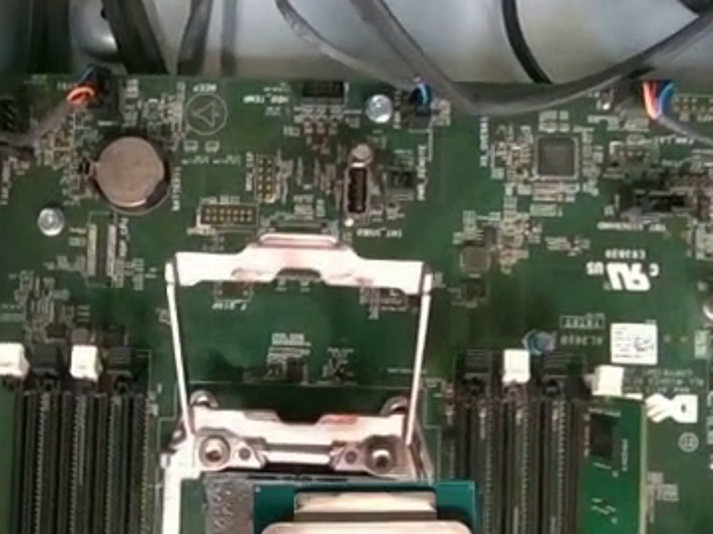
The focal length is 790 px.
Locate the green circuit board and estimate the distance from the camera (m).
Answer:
(288, 169), 0.229 m

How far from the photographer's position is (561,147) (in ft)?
0.761

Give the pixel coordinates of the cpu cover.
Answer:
(296, 274)

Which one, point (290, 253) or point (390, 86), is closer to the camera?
point (290, 253)

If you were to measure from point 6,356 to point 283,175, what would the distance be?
0.091 meters

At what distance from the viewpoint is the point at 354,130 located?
23.1cm

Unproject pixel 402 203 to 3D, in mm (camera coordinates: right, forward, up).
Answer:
(13, 229, 18)

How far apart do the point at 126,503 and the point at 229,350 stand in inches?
2.03

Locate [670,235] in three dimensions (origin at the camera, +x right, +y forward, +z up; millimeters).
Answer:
(90, 231, 9)

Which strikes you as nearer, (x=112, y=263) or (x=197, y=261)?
(x=197, y=261)

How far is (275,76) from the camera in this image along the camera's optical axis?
9.70 inches

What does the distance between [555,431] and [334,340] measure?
0.217ft

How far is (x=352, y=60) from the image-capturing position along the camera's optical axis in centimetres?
21.3

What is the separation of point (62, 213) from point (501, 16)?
14.5 centimetres

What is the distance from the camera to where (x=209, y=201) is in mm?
228

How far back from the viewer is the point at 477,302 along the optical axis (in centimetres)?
22.7

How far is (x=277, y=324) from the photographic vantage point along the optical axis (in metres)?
0.225

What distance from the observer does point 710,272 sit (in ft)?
0.754
